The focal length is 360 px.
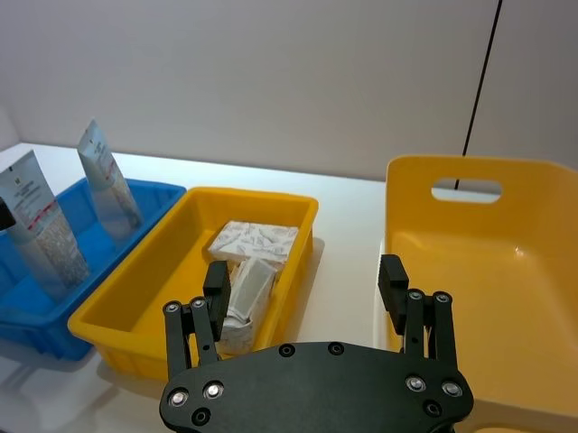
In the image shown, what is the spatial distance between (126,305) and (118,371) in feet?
0.20

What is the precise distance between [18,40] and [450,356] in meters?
0.84

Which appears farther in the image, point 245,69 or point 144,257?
point 245,69

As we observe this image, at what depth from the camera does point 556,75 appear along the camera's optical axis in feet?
1.43

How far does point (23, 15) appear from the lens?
0.60 m

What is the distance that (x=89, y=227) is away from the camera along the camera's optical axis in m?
0.50

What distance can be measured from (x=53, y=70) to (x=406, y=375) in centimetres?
79.6

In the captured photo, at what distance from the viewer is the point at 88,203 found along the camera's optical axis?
499 mm

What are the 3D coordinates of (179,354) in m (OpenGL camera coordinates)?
(-0.041, -0.050, -0.129)

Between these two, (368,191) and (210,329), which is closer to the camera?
(210,329)

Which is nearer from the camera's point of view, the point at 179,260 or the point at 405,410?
the point at 405,410

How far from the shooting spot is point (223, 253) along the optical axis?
0.40 m

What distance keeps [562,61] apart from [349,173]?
12.36 inches

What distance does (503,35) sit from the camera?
0.43 m

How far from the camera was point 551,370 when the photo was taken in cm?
32.9

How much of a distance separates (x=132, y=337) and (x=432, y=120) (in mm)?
471

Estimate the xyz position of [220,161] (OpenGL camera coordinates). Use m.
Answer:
(-0.132, 0.103, -0.673)

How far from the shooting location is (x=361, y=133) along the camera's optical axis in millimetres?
561

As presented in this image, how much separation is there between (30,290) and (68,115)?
435 millimetres

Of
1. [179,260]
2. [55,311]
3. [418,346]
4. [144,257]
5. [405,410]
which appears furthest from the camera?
[179,260]

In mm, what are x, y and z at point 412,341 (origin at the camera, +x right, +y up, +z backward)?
(45, -47, -132)

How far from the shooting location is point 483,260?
442mm

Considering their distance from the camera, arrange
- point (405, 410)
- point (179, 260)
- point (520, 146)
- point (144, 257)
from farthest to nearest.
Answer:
point (520, 146)
point (179, 260)
point (144, 257)
point (405, 410)
